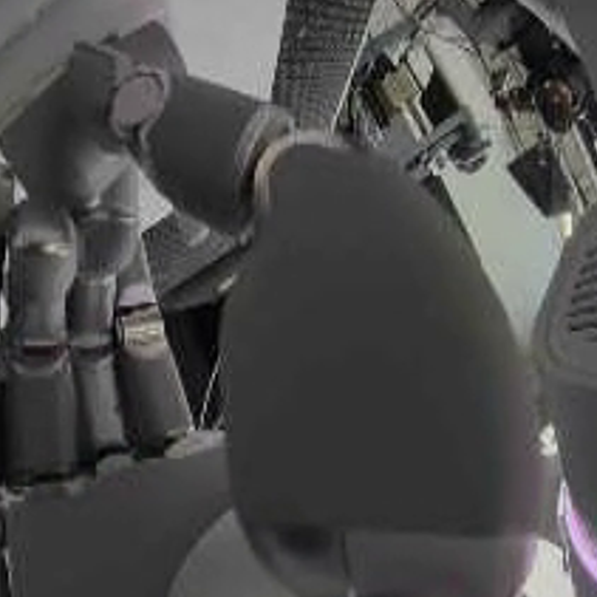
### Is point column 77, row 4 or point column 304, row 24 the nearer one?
point column 77, row 4

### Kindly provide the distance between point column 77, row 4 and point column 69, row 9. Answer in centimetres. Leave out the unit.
0.3

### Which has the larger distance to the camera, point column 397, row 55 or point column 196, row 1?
point column 397, row 55

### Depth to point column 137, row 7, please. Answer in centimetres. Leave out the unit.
9.6

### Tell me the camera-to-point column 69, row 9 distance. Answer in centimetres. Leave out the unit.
8.0

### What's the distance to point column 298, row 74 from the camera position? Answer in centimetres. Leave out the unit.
25.2

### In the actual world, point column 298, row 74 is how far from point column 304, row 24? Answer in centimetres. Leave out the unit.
5.6

